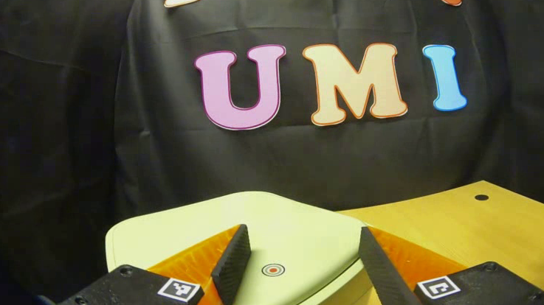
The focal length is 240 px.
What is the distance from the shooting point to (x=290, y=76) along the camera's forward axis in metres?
0.70

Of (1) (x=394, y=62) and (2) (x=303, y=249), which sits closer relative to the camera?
(2) (x=303, y=249)

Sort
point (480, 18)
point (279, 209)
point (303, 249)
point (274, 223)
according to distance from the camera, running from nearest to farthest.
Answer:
point (303, 249)
point (274, 223)
point (279, 209)
point (480, 18)

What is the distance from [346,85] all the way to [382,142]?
0.824 ft

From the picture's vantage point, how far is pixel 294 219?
188 millimetres

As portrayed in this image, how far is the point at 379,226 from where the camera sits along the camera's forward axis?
1.971ft

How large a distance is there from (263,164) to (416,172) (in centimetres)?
55.0

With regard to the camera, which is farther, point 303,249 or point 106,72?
point 106,72

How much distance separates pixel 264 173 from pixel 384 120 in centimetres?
44.5

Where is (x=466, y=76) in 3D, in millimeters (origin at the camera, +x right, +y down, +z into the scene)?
(755, -321, 636)

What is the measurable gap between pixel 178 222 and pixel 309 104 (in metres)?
0.61

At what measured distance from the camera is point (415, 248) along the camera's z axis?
10.0cm

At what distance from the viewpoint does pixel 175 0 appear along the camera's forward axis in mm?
675

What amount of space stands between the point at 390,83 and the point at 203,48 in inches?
25.89

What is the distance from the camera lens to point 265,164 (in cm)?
75.7

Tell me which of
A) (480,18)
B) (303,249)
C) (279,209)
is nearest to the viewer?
(303,249)

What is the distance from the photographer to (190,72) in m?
0.72

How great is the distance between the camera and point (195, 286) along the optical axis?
2.99 inches

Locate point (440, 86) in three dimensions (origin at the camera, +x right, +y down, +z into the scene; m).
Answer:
(0.610, -0.261, 0.660)

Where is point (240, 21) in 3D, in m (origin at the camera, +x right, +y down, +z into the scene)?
(-0.125, -0.501, 0.681)

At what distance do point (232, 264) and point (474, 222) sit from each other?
70.6 cm

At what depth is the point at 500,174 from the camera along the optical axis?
687mm
